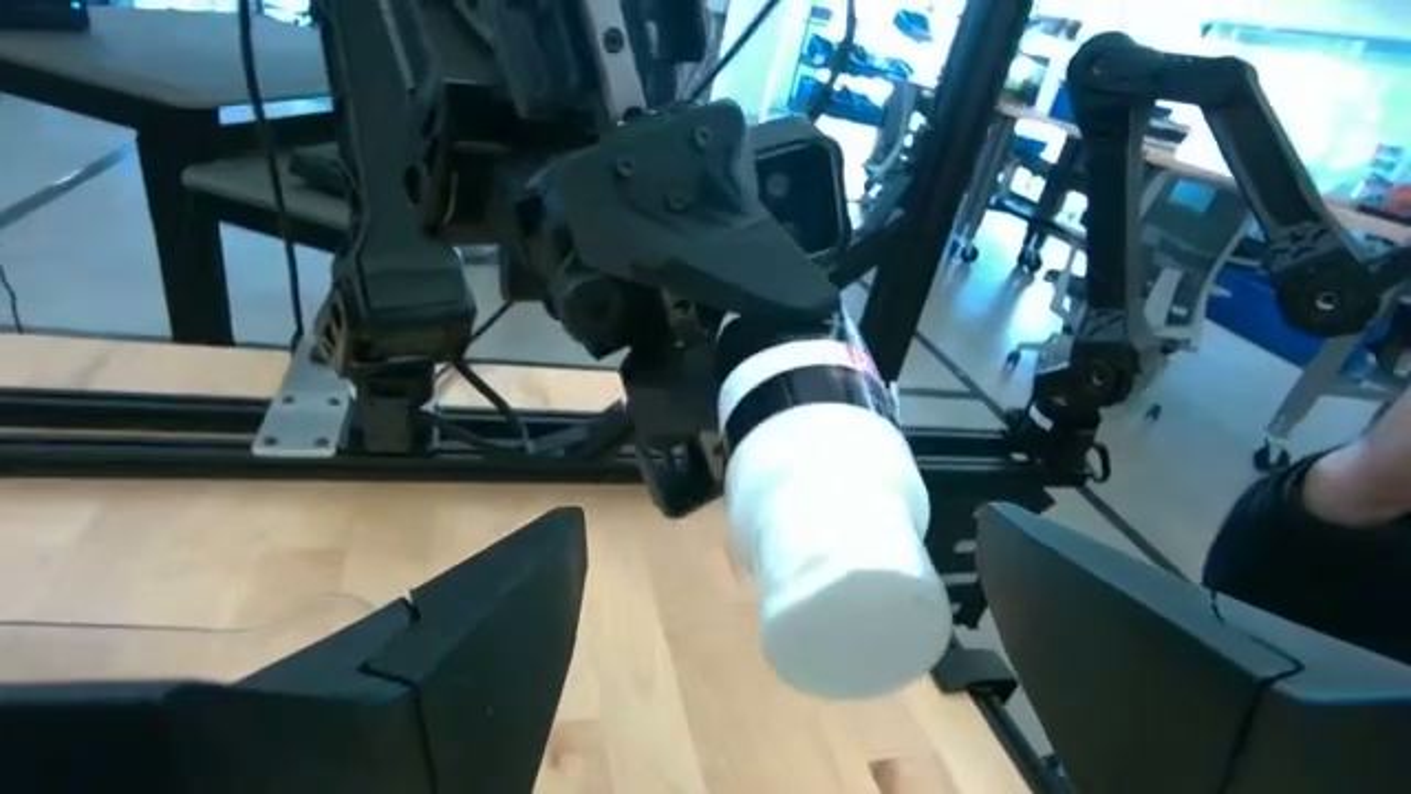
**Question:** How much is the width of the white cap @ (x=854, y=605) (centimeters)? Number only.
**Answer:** 2.5

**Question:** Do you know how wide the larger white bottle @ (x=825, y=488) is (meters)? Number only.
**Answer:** 0.033

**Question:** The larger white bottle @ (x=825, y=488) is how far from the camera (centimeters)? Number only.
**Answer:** 11.1

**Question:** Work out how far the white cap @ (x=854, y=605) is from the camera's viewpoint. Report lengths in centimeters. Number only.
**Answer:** 9.9

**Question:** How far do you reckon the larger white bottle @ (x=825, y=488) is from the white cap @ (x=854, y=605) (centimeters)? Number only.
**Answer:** 1.9

